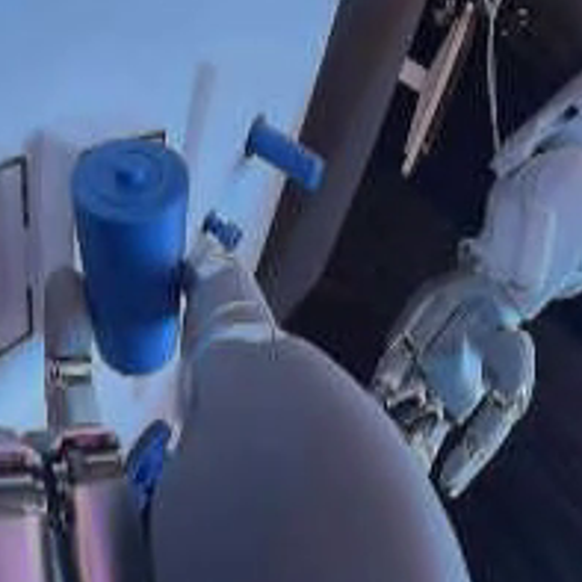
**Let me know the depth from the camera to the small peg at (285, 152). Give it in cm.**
Around 22.1 cm.

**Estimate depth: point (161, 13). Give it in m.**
Around 0.129 m.

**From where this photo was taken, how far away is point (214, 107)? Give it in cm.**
Around 18.5 cm.

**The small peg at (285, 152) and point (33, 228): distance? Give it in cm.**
Around 14.2 cm.

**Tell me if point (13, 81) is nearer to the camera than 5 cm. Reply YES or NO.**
NO.

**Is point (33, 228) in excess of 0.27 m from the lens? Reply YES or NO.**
NO.

